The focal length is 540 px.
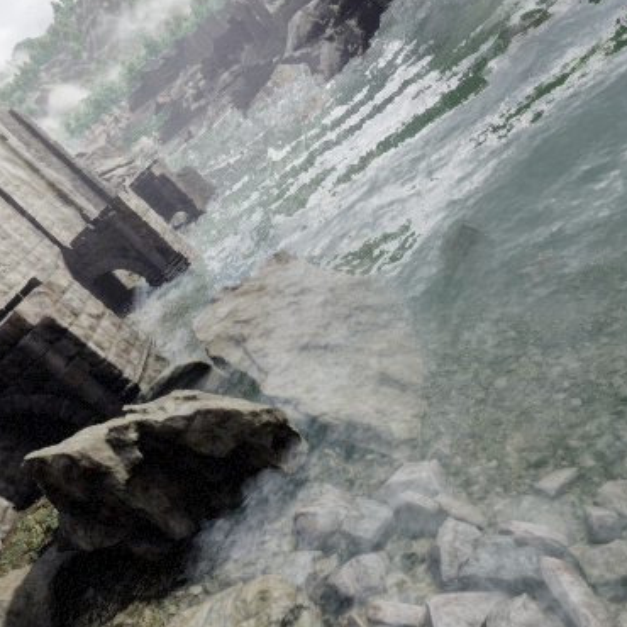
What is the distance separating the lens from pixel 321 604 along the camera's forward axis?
19.7ft

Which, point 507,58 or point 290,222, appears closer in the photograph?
point 507,58

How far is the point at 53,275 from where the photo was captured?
12201 mm

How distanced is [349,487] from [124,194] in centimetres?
1674

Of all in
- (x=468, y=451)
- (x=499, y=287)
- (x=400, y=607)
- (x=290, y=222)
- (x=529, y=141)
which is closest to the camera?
(x=400, y=607)

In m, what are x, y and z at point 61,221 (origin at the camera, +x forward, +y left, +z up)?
(22.53, 10.69, 3.92)

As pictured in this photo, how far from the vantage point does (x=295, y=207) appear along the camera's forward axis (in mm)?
19605

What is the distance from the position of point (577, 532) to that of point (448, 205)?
8184mm

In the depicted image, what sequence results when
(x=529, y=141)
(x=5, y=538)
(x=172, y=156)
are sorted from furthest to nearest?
(x=172, y=156), (x=529, y=141), (x=5, y=538)

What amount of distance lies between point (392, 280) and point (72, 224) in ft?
56.5

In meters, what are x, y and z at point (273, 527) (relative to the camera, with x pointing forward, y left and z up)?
(7.34, 0.55, -2.88)

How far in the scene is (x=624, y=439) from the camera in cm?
584

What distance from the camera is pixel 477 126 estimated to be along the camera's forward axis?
600 inches

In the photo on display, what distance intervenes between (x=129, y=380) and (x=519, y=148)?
10389mm

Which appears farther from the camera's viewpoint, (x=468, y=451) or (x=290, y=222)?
(x=290, y=222)

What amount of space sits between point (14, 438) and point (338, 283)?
8.06 m

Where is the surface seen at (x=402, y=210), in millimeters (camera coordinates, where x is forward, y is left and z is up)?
(13979, -2264, 2643)

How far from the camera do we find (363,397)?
8.13 meters

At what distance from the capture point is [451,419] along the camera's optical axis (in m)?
7.35

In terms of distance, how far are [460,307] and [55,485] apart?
684cm

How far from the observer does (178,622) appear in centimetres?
648

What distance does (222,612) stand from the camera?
6.10 meters

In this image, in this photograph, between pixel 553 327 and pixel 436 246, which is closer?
pixel 553 327
